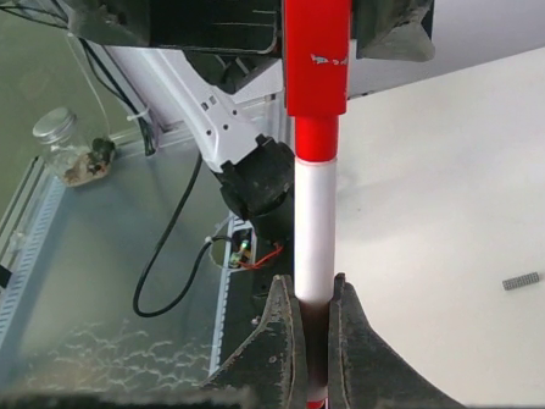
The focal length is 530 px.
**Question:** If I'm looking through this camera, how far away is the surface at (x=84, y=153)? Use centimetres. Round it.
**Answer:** I'd say 94 centimetres.

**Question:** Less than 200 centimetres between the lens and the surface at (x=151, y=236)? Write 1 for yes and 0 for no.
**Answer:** 1

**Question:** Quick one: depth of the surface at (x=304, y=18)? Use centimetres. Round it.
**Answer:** Roughly 9 centimetres from the viewpoint.

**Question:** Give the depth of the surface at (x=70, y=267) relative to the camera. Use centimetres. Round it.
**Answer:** That's 81 centimetres.

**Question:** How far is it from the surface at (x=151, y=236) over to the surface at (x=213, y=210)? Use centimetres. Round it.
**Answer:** Roughly 10 centimetres in a straight line.

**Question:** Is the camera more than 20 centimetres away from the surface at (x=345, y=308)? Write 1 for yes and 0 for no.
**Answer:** 0

